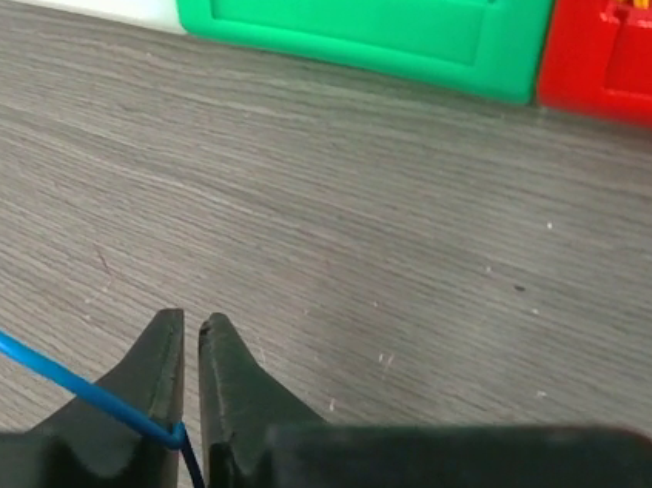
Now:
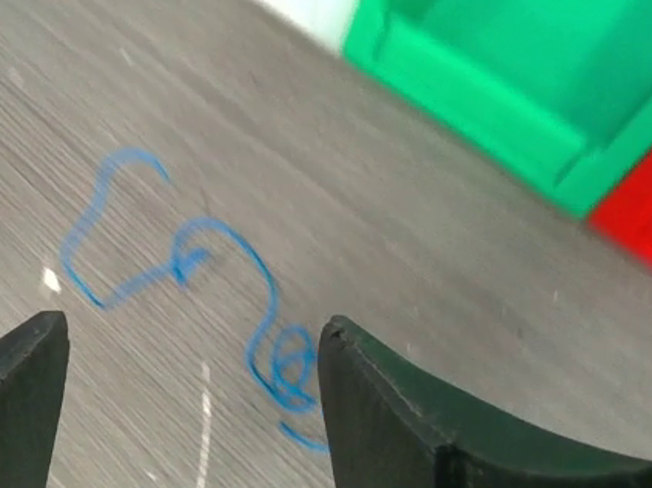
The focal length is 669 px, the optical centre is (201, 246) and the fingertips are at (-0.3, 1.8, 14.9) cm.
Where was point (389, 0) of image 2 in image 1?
out of view
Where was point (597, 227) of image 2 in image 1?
[553, 103]
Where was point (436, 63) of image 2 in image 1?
out of view
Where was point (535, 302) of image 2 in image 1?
[526, 241]
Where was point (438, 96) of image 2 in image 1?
[297, 25]
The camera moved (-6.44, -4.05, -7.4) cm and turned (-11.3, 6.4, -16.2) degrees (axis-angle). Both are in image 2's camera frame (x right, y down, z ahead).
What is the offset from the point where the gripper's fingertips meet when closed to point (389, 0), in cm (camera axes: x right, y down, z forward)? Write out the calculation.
In image 1: out of view, so can't triangulate
Depth ≈ 26.7 cm
Right of the camera = (x - centre x) · depth / focal length = (389 - 201) · 26.7 / 669 = 7.5 cm
Down from the camera = (y - centre y) · depth / focal length = (0 - 246) · 26.7 / 669 = -9.8 cm
From the fingertips = (right, down, depth) - fingertips = (7.5, -9.8, 26.7) - (-0.3, 1.8, 14.9) = (7.8, -11.6, 11.8) cm
Between the fingers? no
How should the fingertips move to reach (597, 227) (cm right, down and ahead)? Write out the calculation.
In image 1: (553, 103)
Lens distortion: small
With the camera's turn undone = (553, 103) rotated by (11.3, -6.4, 16.2) degrees = (521, 67)
Parallax in y = 67 - 227 = -160 px
Pixels from centre = 67 - 246 = -179 px
Depth = (focal length · move down - pixels from centre · move ahead) / parallax = (669 · (-4.05) - (-179) · (-7.4)) / (-160) = (-2709.45 - 1324.6) / (-160) = -4034.05 / (-160) = 25.2 cm
Right of the camera ≈ 15.1 cm
Down from the camera ≈ -0.8 cm
From the fingertips = (right, down, depth) - fingertips = (15.1, -0.8, 25.2) - (-0.3, 1.8, 14.9) = (15.4, -2.6, 10.3) cm
Between the fingers? no
